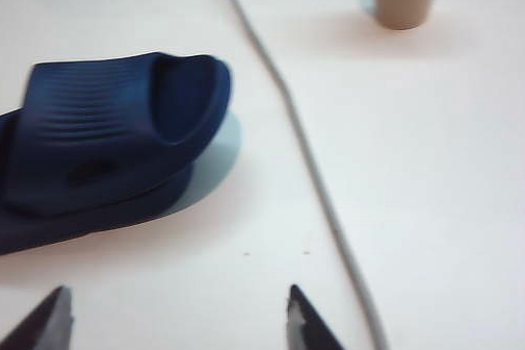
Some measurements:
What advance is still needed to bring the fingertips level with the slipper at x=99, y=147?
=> 199mm.
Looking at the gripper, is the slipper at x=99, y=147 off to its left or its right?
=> Left.
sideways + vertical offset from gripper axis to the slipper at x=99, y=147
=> Left 81mm, then down 108mm.
